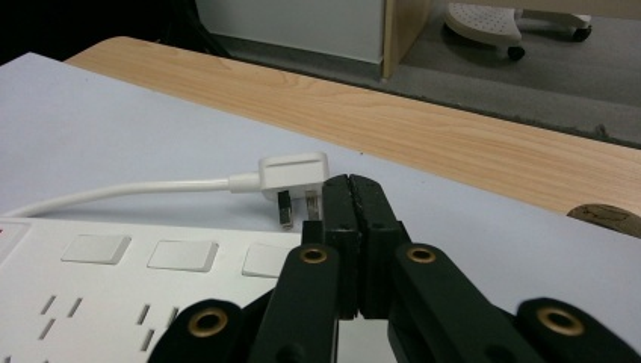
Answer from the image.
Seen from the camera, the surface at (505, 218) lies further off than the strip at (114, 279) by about 3.2 centimeters.
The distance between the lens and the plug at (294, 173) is 16.3 centimeters.
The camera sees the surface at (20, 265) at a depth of 15.0 centimeters.
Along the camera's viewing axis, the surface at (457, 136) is 24.9 centimeters out.
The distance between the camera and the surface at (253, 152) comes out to 22.5 centimeters.
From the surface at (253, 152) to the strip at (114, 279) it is 11.3 centimeters.
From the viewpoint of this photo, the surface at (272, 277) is 13.5 centimeters away.
